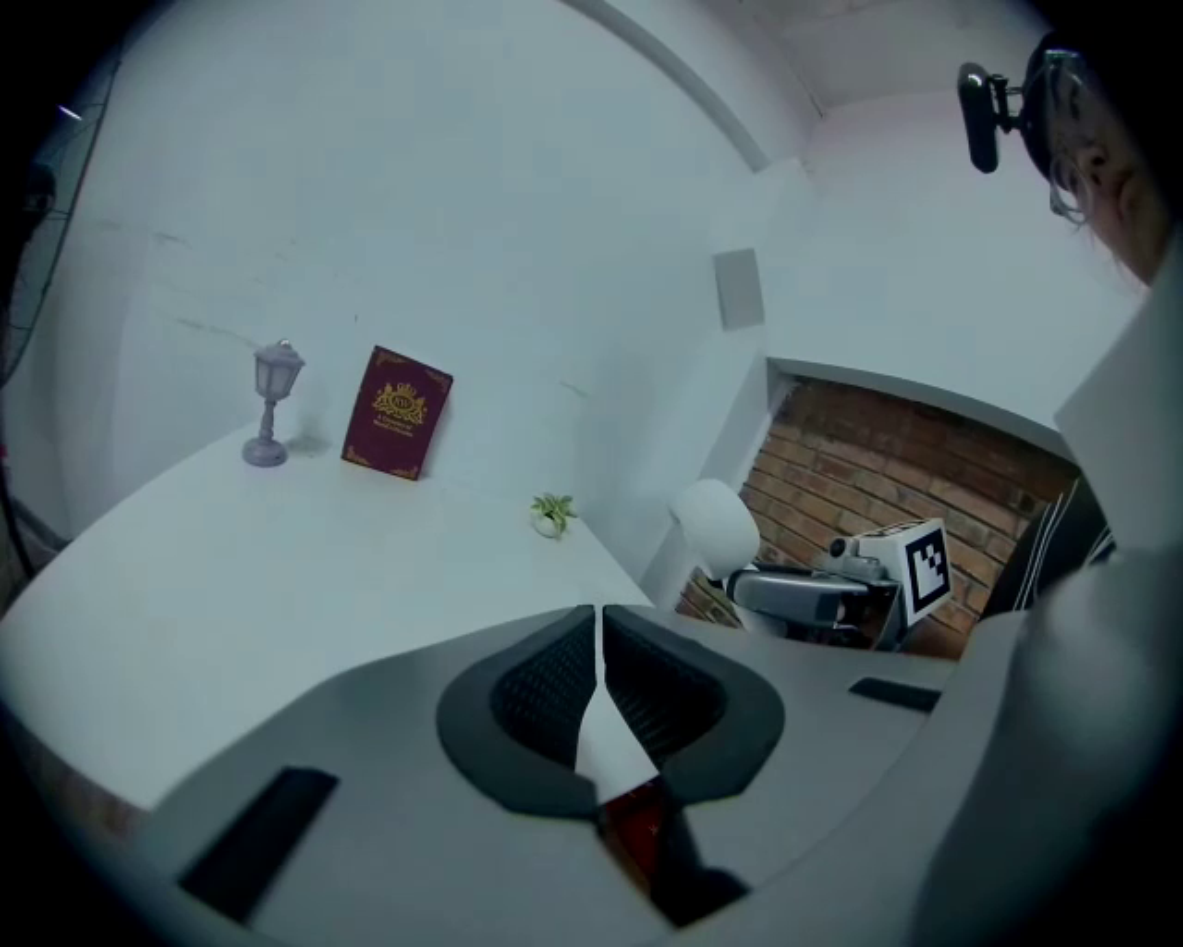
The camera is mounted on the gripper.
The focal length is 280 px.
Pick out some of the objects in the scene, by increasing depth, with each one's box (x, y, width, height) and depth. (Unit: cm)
dark red book: [342, 346, 111, 135], 44.6 cm
small green potted plant: [531, 494, 46, 46], 55.1 cm

